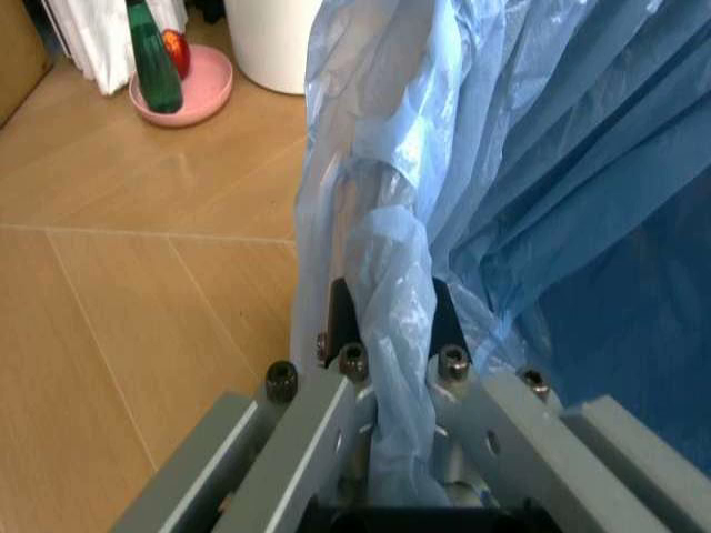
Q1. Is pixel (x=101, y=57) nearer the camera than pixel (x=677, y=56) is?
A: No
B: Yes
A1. A

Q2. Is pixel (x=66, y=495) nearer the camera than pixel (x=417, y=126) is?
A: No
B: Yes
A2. A

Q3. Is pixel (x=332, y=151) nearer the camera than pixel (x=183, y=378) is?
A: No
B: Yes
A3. B

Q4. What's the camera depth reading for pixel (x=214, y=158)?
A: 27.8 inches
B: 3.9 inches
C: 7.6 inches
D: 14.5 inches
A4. A

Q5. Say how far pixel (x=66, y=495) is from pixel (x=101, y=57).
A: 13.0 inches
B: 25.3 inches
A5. B

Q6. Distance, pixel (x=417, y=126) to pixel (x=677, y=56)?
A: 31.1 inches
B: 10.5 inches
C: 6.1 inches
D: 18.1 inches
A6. C

